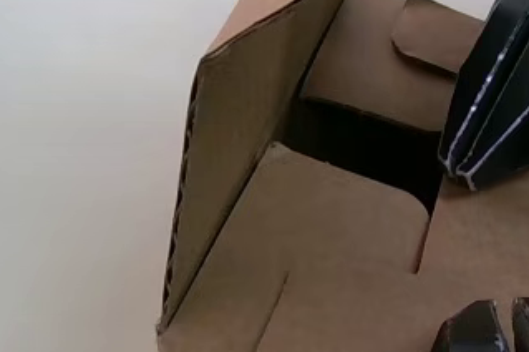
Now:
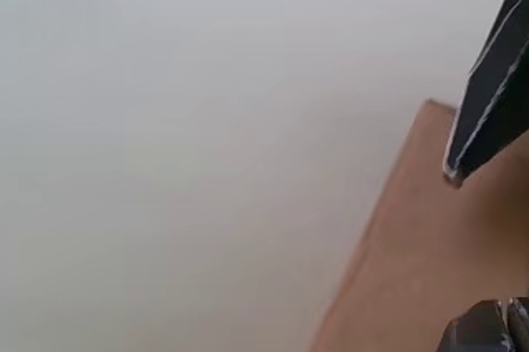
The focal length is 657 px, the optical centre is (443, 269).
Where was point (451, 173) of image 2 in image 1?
moved
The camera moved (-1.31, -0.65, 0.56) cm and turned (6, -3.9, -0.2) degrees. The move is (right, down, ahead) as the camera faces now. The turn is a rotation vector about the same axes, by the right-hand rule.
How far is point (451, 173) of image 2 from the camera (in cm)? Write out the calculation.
Match in image 1: it moved, so can't triangulate
Depth ≈ 11.8 cm
